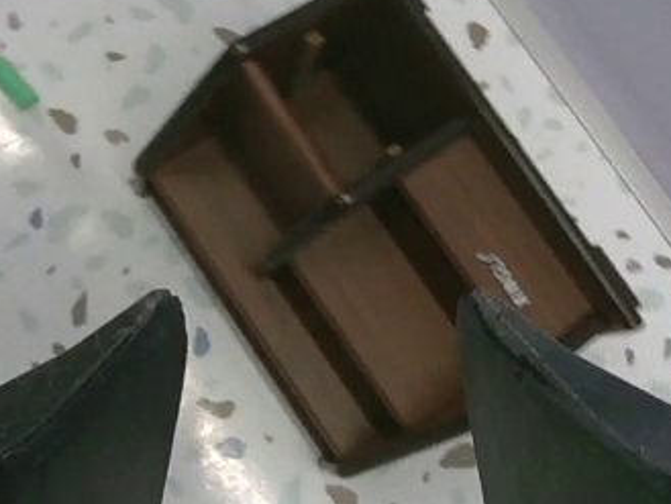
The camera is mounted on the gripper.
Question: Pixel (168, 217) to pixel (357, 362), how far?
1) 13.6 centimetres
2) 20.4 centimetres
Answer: 1)

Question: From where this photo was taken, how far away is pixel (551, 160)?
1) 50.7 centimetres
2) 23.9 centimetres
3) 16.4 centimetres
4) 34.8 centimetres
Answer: 1)

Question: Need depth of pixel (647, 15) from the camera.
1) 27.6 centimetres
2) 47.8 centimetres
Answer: 2)

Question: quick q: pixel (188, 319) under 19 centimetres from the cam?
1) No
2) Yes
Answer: 1)

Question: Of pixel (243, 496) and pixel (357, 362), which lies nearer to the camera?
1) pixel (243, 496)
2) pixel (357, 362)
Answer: 2)

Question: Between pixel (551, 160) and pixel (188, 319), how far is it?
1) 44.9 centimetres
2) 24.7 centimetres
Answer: 2)

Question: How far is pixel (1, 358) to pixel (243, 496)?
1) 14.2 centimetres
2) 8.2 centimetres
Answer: 1)

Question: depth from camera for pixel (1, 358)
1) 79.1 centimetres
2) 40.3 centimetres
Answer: 2)

